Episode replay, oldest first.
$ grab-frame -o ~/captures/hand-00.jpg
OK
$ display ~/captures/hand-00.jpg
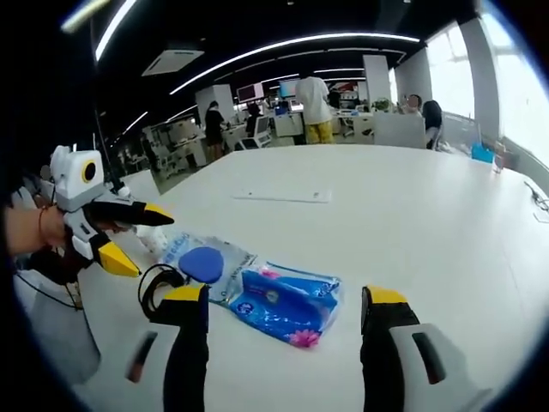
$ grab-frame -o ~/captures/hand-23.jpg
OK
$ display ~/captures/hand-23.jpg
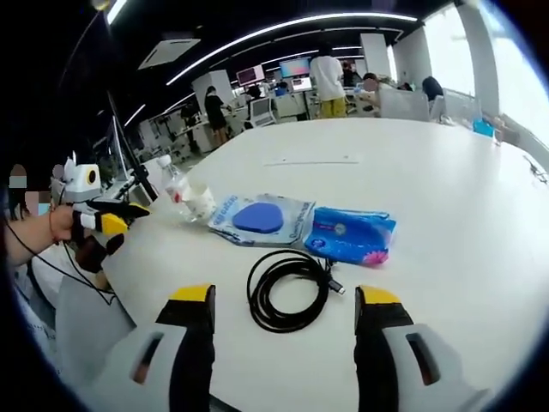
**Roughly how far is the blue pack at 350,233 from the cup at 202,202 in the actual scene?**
293 mm

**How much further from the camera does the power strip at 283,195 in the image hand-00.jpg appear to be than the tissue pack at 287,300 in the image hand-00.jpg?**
291 mm

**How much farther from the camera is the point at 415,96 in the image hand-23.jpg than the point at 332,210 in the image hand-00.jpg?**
566 mm

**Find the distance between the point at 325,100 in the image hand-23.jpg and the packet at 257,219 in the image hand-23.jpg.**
2587 mm

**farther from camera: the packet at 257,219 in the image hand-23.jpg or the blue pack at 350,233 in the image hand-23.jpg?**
The packet

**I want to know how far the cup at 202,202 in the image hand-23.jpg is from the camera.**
354 mm

